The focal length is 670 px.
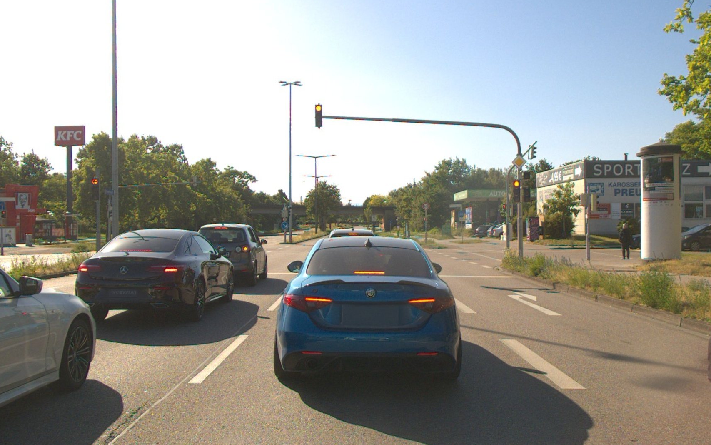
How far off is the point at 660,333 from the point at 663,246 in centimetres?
1481

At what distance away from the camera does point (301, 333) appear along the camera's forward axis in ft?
20.0

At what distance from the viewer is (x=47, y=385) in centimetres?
561

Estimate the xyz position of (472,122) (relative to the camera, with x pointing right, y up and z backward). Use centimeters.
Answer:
(459, 372, -2626)

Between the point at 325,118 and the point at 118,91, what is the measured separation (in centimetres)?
863

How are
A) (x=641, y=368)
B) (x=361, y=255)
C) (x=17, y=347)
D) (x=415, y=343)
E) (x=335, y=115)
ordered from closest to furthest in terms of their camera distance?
(x=17, y=347)
(x=415, y=343)
(x=361, y=255)
(x=641, y=368)
(x=335, y=115)

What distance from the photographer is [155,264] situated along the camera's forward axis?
33.6ft

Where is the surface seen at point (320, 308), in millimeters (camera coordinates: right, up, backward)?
(-311, -742, -6087)

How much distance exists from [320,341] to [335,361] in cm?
22

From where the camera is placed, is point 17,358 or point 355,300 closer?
point 17,358

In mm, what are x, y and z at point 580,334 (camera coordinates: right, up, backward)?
(3391, -1611, -10070)

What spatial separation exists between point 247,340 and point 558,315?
618 cm

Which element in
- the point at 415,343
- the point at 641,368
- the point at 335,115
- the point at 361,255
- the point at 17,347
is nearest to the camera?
the point at 17,347

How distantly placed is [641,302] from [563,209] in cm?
4182

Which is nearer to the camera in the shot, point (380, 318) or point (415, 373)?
point (380, 318)

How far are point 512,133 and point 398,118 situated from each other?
4.49m

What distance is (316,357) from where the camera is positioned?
6.04 m

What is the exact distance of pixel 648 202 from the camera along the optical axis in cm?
2403

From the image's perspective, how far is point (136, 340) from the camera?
905 centimetres

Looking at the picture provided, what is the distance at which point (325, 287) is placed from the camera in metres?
6.14

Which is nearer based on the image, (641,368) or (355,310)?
(355,310)

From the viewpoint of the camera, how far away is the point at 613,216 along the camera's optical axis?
5666 cm

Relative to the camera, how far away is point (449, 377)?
6738mm
